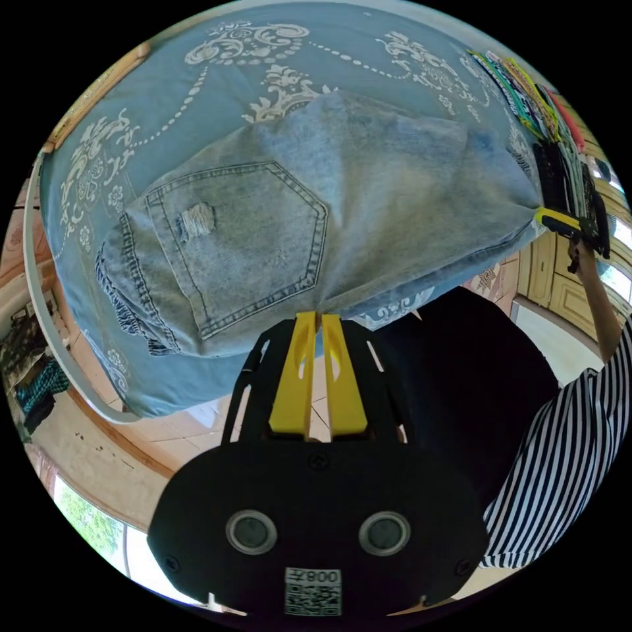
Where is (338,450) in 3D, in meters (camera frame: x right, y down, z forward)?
(0.006, 0.041, 0.050)

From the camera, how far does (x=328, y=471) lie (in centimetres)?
4.4

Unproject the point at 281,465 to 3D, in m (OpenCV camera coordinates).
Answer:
(-0.012, 0.044, 0.045)

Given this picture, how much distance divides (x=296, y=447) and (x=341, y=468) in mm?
15

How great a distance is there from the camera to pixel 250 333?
23.2cm

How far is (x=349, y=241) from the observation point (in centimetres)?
21.9

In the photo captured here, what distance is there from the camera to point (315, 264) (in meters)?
0.22

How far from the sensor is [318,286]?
0.23 metres

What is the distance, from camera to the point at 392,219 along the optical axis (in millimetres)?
216

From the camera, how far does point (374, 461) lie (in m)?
0.05

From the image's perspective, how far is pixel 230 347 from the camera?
9.26 inches

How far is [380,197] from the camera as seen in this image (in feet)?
0.65

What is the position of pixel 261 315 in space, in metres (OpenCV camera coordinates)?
(-0.074, -0.007, 0.230)
